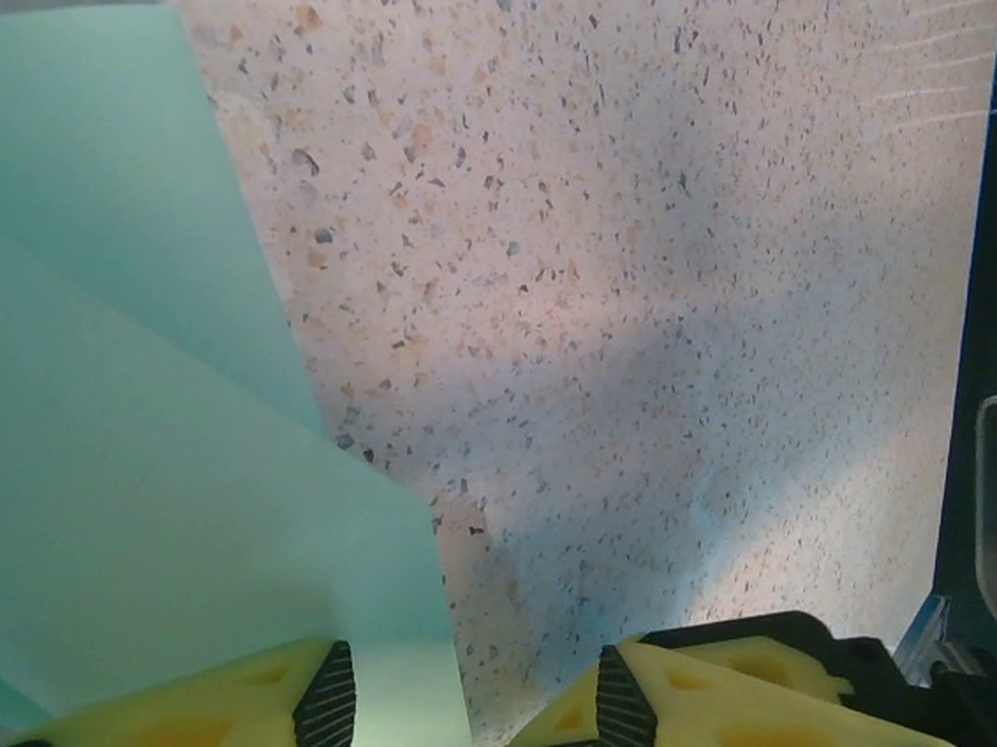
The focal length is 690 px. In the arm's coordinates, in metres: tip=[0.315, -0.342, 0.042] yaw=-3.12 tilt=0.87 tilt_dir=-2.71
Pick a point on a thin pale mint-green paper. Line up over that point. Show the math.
Thin pale mint-green paper: pixel (62, 127)
Going straight down, the gripper lands at: (294, 584)
Gap right in the picture: about -0.033 m
Gap up in the picture: about 0.072 m
Picture right, in the arm's axes = (cos(yaw), sin(yaw)) = (cos(-3.12), sin(-3.12)) = (-1.000, -0.022)
Picture up, in the arm's axes = (-sin(yaw), cos(yaw)) = (0.022, -1.000)
Move = gap right * picture right + gap up * picture up = -0.033 * (-1.000, -0.022) + 0.072 * (0.022, -1.000) = (0.035, -0.071) m
New position = tip + move = (0.315, -0.342) + (0.035, -0.071) = (0.350, -0.413) m
Length of the move = sqrt(0.035^2 + (-0.071)^2) = 0.079 m
Lined up already (within 0.02 m)? 0.079 >= 0.02, so no
